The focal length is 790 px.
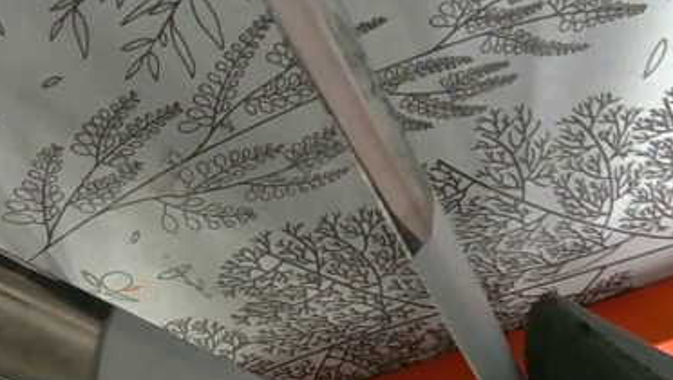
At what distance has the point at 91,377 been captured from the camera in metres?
0.097

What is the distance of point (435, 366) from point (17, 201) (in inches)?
3.92

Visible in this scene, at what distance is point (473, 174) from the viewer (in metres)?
0.144

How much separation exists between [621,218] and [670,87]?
32 mm

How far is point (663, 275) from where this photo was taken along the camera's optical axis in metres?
0.177

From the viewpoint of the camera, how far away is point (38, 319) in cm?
9.2

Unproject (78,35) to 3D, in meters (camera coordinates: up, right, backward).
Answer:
(0.022, -0.036, -0.109)

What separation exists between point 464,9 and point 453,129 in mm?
23

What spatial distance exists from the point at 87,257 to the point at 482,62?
0.076 metres

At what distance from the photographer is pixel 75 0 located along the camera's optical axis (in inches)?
4.16

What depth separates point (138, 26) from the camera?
110 mm

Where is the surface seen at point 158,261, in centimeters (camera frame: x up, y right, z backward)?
(-1.3, -3.3, -14.3)

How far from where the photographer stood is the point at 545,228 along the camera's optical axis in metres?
0.158

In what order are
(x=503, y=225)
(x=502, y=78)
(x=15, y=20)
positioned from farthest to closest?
(x=503, y=225) > (x=502, y=78) > (x=15, y=20)

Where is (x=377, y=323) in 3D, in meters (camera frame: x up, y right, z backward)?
(-0.029, 0.009, -0.169)

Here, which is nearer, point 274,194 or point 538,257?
point 274,194

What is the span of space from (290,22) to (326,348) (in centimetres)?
8.5

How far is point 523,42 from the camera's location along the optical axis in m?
0.125

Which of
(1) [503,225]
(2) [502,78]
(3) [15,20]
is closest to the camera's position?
(3) [15,20]

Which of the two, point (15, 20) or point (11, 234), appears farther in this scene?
point (11, 234)

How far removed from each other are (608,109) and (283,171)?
0.058 metres

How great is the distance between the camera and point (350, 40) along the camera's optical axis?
11.7cm

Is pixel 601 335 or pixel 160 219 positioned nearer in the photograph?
pixel 601 335
